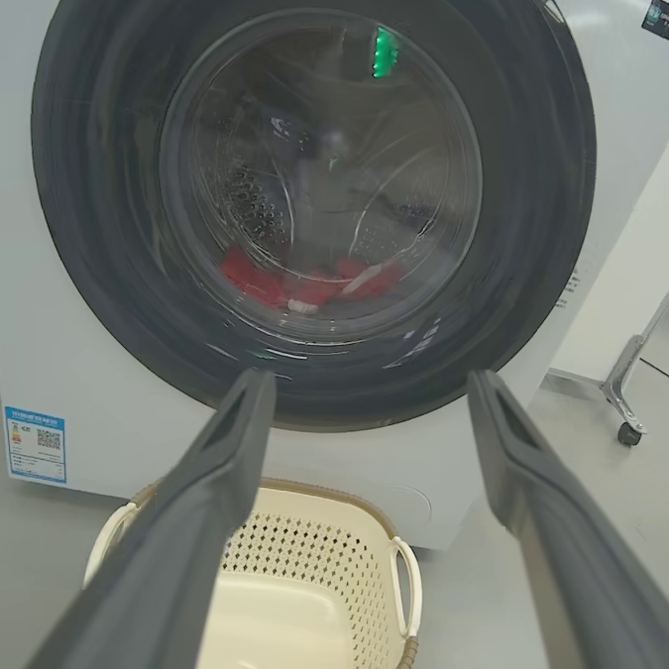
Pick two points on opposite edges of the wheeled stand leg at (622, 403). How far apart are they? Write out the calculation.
Real size ~ 22.5 cm
Edges: (622, 351), (623, 444)
Apparent size = sqrt((623 - 622)**2 + (444 - 351)**2) = 93 px
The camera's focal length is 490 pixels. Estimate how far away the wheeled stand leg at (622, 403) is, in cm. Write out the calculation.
Depth = focal length * real size / apparent size = 490 * 22.5 / 93 = 118.5 cm
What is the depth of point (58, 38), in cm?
35.6
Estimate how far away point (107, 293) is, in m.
0.432
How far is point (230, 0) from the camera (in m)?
0.368
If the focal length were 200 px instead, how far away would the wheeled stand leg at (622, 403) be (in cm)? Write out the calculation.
Depth = focal length * real size / apparent size = 200 * 22.5 / 93 = 48.4 cm
